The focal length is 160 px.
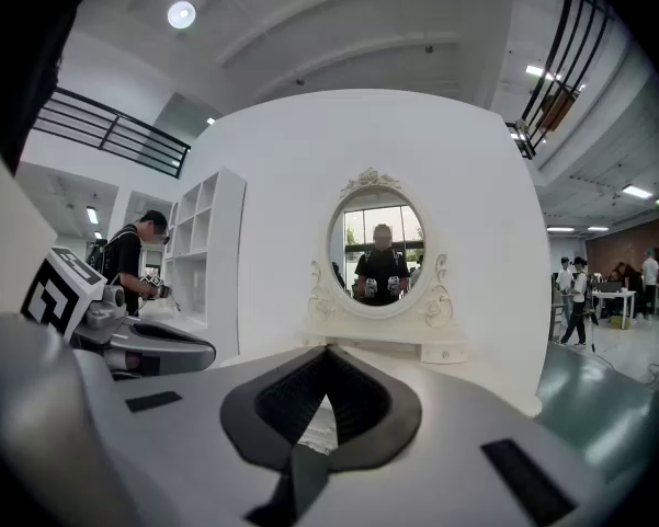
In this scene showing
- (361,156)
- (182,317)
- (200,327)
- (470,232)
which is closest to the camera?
(470,232)

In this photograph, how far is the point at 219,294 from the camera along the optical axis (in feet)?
3.11

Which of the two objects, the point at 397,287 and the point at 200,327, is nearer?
the point at 397,287

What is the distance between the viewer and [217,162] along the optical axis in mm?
1466

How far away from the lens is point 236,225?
109.1 centimetres

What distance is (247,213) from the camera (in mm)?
1108

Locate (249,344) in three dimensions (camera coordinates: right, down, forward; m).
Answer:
(-0.532, 0.541, 0.975)

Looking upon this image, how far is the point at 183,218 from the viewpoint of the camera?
1.20m

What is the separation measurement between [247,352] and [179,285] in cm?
87.5

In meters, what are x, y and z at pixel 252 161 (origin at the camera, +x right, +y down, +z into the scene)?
(-0.626, -0.835, 1.157)

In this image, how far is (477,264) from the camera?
1.731ft

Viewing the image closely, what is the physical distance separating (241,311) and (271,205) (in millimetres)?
742

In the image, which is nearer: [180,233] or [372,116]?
[372,116]

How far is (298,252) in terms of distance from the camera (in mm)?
854

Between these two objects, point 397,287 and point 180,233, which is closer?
point 397,287

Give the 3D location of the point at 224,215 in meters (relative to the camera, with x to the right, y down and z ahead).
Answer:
(-0.723, -0.333, 1.002)

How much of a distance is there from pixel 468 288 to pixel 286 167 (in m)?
1.18

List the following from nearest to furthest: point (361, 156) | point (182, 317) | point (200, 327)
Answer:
point (361, 156)
point (200, 327)
point (182, 317)

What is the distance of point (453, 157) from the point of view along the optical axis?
23.08 inches

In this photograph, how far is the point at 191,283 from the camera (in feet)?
4.06

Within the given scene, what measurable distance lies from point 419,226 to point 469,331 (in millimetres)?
477

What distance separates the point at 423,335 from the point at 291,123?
158.0 cm

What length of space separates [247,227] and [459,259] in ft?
4.07
